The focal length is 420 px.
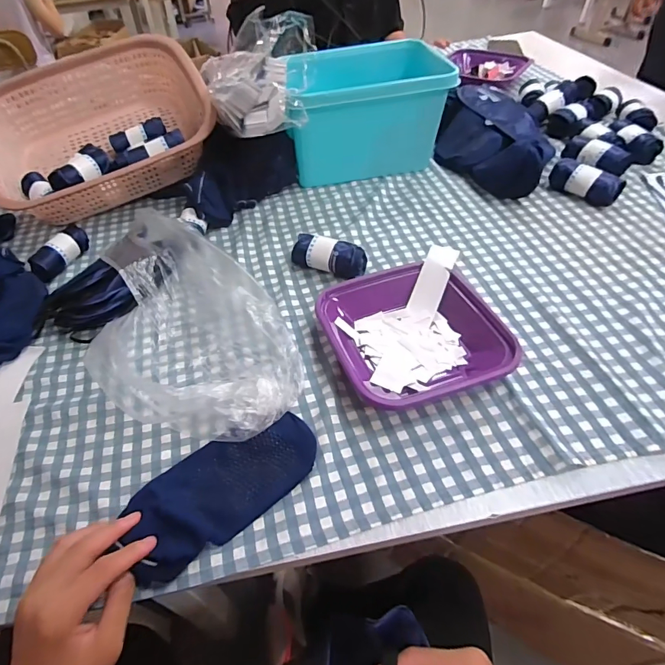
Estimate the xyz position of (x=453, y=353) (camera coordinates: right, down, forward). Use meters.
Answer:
(0.133, 0.024, 0.505)

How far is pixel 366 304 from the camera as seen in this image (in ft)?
1.775

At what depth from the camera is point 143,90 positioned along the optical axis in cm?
75.1

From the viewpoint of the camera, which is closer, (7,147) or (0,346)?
(0,346)

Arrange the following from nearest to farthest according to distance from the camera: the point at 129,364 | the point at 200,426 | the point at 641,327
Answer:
the point at 200,426, the point at 129,364, the point at 641,327

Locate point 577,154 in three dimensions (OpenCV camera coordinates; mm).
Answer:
(406, -302, 772)

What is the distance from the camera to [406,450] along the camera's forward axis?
0.431 meters

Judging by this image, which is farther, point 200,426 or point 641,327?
point 641,327

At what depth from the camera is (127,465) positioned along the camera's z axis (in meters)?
0.408

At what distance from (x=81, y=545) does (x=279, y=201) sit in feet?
1.880

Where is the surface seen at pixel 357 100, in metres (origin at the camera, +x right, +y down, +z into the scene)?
(0.035, -0.367, 0.673)

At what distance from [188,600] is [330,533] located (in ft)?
1.254

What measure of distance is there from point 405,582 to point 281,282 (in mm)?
574

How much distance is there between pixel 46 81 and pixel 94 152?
168 millimetres

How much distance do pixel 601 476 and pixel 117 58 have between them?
92.3 centimetres

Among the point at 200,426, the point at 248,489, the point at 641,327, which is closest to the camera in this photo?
the point at 248,489

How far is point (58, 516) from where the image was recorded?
0.369 metres

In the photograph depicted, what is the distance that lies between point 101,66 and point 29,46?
1678 millimetres

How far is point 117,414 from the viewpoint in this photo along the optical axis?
441 millimetres

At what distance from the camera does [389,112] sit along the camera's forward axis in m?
0.700

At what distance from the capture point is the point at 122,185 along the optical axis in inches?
25.17

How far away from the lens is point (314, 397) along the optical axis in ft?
1.530
